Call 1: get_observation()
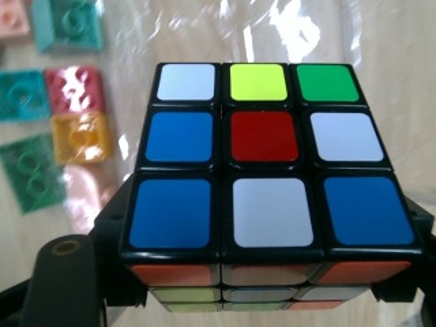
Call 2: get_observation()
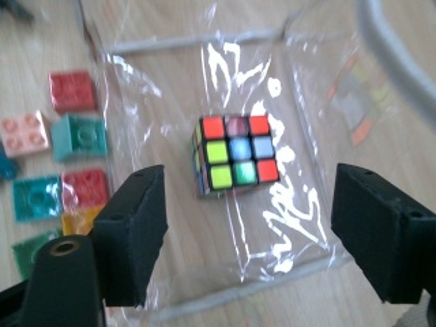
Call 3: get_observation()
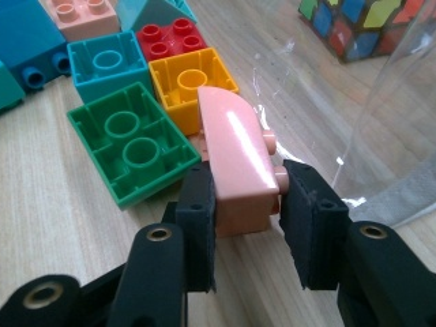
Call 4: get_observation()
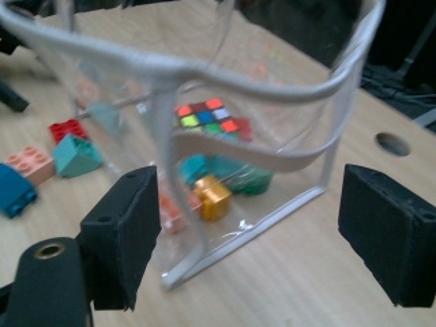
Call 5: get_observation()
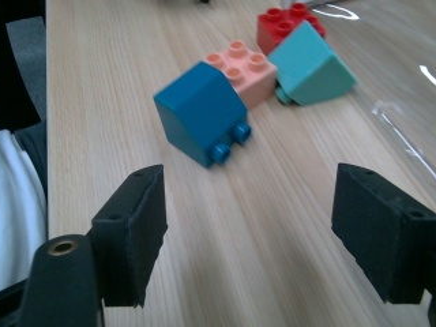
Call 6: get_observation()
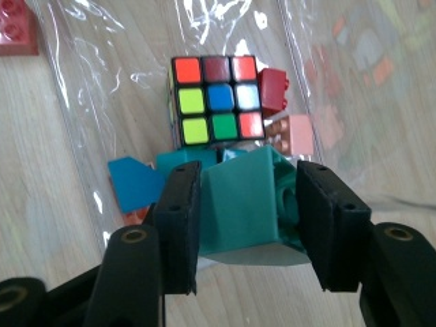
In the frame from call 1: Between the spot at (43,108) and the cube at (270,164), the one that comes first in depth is the cube at (270,164).
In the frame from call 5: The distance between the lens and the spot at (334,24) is 8.0 in.
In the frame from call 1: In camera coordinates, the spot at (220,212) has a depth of 2.6 in.
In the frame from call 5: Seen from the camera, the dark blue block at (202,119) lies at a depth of 5.2 in.
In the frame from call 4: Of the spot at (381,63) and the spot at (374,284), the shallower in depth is the spot at (374,284).
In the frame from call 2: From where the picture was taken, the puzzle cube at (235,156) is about 8.7 in away.
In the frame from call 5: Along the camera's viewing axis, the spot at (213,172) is 5.7 in out.
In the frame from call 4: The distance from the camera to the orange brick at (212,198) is 10.6 in.
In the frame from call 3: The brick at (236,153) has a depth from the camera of 3.3 in.
